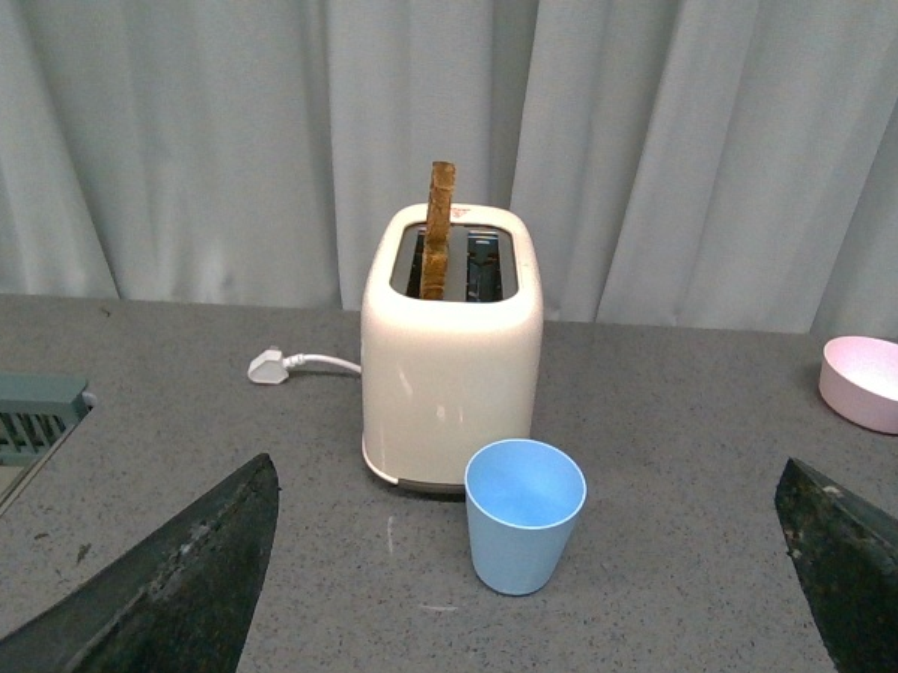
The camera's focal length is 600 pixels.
**Question:** How far does the camera sit from the cream toaster? Tell me briefly.
**Answer:** Roughly 391 mm from the viewpoint.

**Question:** From the wrist camera view, is the cream toaster on the gripper's left side? Yes or no?
**Answer:** yes

